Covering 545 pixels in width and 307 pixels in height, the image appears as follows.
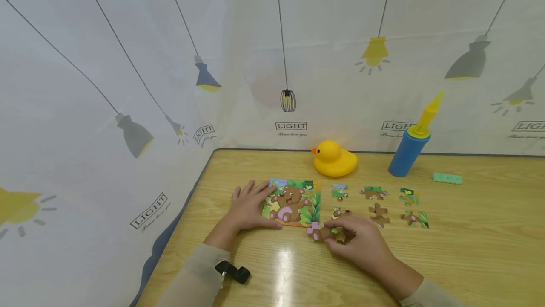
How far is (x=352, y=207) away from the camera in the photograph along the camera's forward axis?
537mm

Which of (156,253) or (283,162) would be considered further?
(283,162)

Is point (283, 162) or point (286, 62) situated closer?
point (286, 62)

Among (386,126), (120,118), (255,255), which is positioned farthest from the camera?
(386,126)

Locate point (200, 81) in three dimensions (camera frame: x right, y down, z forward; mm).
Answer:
(-183, -205, 544)

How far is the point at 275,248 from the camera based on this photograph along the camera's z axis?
489 mm

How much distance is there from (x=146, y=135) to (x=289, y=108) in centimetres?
35.0

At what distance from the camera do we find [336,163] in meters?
0.590

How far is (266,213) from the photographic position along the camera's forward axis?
550mm

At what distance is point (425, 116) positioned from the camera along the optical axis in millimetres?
440

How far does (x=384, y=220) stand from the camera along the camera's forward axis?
0.501m

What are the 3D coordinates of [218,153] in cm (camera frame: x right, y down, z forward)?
(-18.5, 0.1, 74.2)

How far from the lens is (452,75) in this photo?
451mm

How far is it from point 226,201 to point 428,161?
0.571m

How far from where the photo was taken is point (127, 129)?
373 millimetres

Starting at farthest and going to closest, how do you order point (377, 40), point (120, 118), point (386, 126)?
point (386, 126)
point (377, 40)
point (120, 118)

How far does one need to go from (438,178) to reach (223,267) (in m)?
0.568

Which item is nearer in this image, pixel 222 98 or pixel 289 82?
pixel 289 82

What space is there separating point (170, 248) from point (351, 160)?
1.748ft

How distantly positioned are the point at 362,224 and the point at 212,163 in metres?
0.493

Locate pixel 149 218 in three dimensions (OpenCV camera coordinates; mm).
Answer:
(-271, 160, 474)

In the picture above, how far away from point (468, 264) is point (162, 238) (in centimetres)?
66.0

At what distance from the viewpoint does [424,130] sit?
18.24 inches
